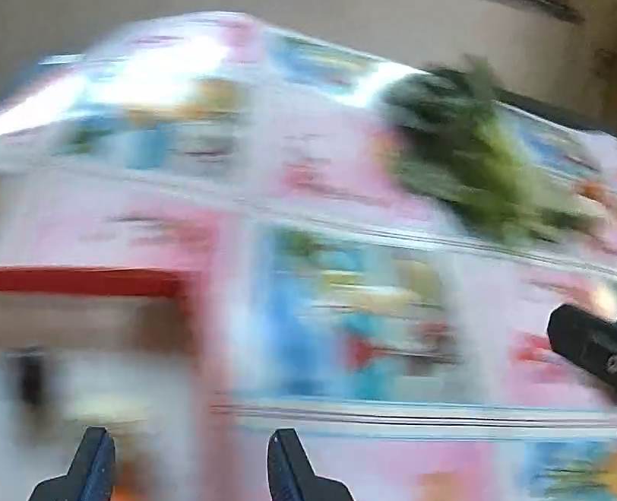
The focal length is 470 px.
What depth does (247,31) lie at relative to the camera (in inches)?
17.21

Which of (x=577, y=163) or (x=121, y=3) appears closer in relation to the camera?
(x=577, y=163)

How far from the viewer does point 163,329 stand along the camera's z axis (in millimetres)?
221

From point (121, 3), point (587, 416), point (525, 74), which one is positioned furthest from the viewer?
point (525, 74)

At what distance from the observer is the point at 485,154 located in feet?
1.205

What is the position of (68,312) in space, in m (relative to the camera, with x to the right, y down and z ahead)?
(-0.121, 0.030, 0.215)

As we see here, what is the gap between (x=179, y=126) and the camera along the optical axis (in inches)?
12.34

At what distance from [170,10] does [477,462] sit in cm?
113.7

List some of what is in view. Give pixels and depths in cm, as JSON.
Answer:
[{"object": "dark fruit", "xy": [30, 375], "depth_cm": 16.9}, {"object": "red-rimmed tray", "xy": [14, 284], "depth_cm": 19.9}]

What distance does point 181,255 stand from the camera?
0.261m

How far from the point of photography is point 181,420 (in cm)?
19.0

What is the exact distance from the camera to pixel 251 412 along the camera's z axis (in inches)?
8.21

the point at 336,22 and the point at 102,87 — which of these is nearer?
the point at 102,87

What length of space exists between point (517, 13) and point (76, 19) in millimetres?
1154

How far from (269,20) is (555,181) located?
864 millimetres

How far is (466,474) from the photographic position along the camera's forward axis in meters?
0.201

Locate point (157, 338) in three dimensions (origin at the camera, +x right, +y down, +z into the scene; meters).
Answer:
(-0.073, 0.043, 0.216)

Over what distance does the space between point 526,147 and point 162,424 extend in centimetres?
45.8
